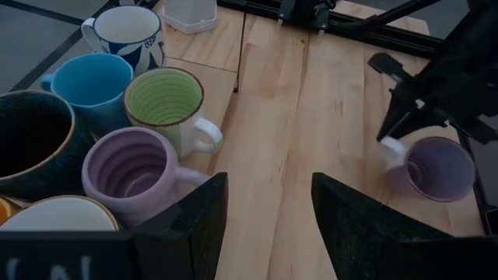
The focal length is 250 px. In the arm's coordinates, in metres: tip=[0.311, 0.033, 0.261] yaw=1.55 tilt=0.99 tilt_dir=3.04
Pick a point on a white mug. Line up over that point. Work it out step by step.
White mug: pixel (71, 213)
Spot straight below the gripper: below the image
Gap right in the image ≈ -0.138 m
Gap up in the image ≈ 0.022 m
Image right, in the arm's axes = (cos(yaw), sin(yaw)) = (cos(1.55), sin(1.55)) = (0.021, 1.000)
Image up, in the arm's axes = (-sin(yaw), cos(yaw)) = (-1.000, 0.021)
Move = gap right · image right + gap up · image up = -0.138 · (0.021, 1.000) + 0.022 · (-1.000, 0.021) = (-0.025, -0.138) m
Target = tip + move = (0.311, 0.033) + (-0.025, -0.138) = (0.286, -0.105) m
Length of the move = √((-0.025)² + (-0.138)²) = 0.140 m
Lined up before the move (within 0.02 m)? 0.140 ≥ 0.02, so no
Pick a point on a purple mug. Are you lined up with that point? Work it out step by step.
Purple mug: pixel (431, 168)
Spot straight below the gripper: below the image
Gap right in the image ≈ 0.289 m
Gap up in the image ≈ 0.145 m
Image right, in the arm's axes = (cos(yaw), sin(yaw)) = (cos(1.55), sin(1.55)) = (0.021, 1.000)
Image up, in the arm's axes = (-sin(yaw), cos(yaw)) = (-1.000, 0.021)
Move = gap right · image right + gap up · image up = 0.289 · (0.021, 1.000) + 0.145 · (-1.000, 0.021) = (-0.139, 0.292) m
Target = tip + move = (0.311, 0.033) + (-0.139, 0.292) = (0.172, 0.325) m
Length of the move = √((-0.139)² + 0.292²) = 0.323 m
Lined up (within 0.02 m)? 0.323 ≥ 0.02, so no
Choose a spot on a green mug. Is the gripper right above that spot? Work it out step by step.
Green mug: pixel (163, 100)
Spot straight below the gripper: below the image
Gap right in the image ≈ -0.104 m
Gap up in the image ≈ 0.178 m
Image right, in the arm's axes = (cos(yaw), sin(yaw)) = (cos(1.55), sin(1.55)) = (0.021, 1.000)
Image up, in the arm's axes = (-sin(yaw), cos(yaw)) = (-1.000, 0.021)
Move = gap right · image right + gap up · image up = -0.104 · (0.021, 1.000) + 0.178 · (-1.000, 0.021) = (-0.180, -0.100) m
Target = tip + move = (0.311, 0.033) + (-0.180, -0.100) = (0.131, -0.067) m
Length of the move = √((-0.180)² + (-0.100)²) = 0.206 m
Lined up (within 0.02 m)? 0.206 ≥ 0.02, so no
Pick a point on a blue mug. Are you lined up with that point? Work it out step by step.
Blue mug: pixel (90, 81)
Spot straight below the gripper: below the image
Gap right in the image ≈ -0.201 m
Gap up in the image ≈ 0.205 m
Image right, in the arm's axes = (cos(yaw), sin(yaw)) = (cos(1.55), sin(1.55)) = (0.021, 1.000)
Image up, in the arm's axes = (-sin(yaw), cos(yaw)) = (-1.000, 0.021)
Move = gap right · image right + gap up · image up = -0.201 · (0.021, 1.000) + 0.205 · (-1.000, 0.021) = (-0.209, -0.197) m
Target = tip + move = (0.311, 0.033) + (-0.209, -0.197) = (0.102, -0.164) m
Length of the move = √((-0.209)² + (-0.197)²) = 0.287 m
Lined up (within 0.02 m)? 0.287 ≥ 0.02, so no
